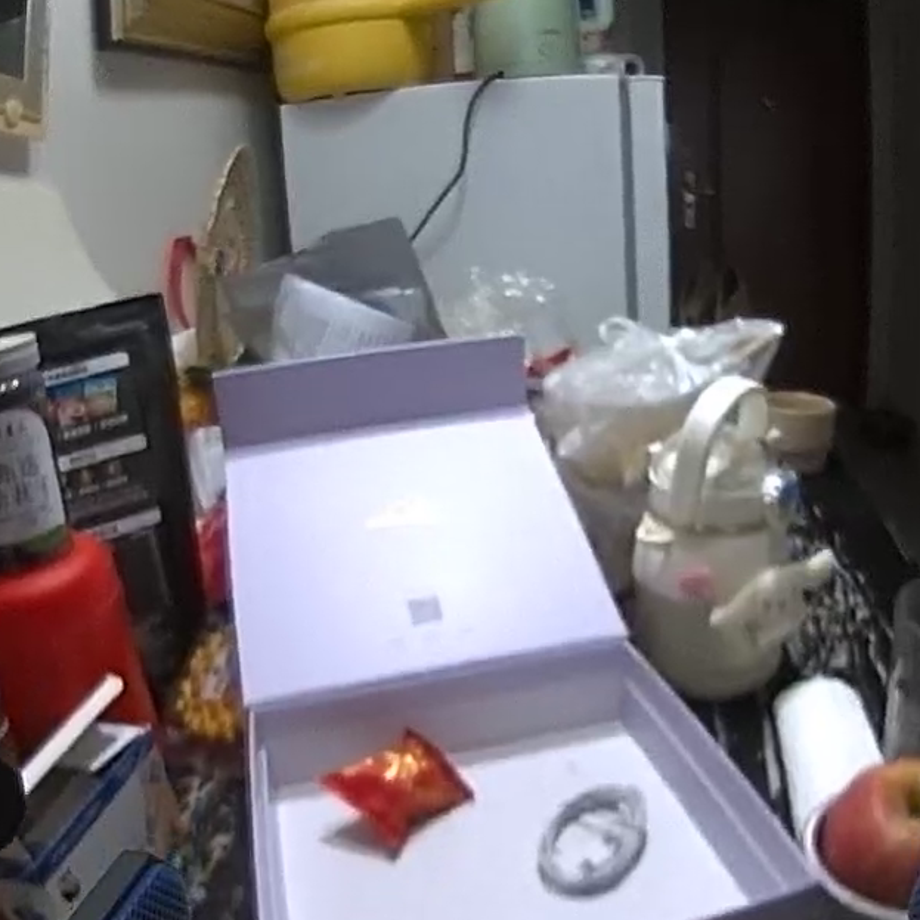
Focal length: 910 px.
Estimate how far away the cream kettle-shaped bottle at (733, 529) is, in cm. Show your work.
Actual size ~ 19.1 cm
Endpoints: (733, 380), (733, 694)
Size in pixels = 694 - 380 = 314 px
Distance from the camera = focal length * actual size / size in pixels = 910 * 19.1 / 314 = 55.4 cm
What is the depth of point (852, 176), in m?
3.494
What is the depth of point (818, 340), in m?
3.821
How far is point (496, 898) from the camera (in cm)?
41.8
